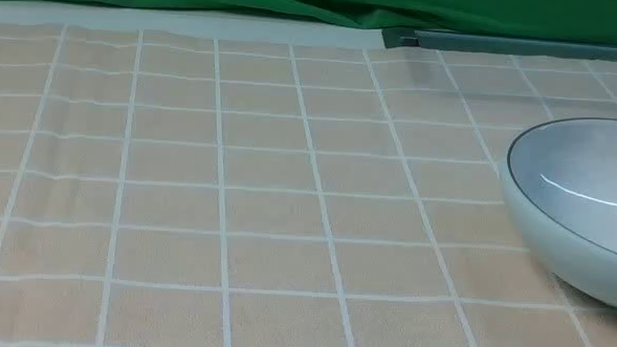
Question: Find the distance between pixel <511, 164> and the camera.
Answer: 16.6 inches.

Question: Compute the depth of pixel <409, 45> in camera coordinates.
Answer: 24.5 inches.

Question: Pixel <38, 188> — depth?
Answer: 16.7 inches.

Question: Can you tell how far pixel <240, 320> is from the camera?
Answer: 14.3 inches.

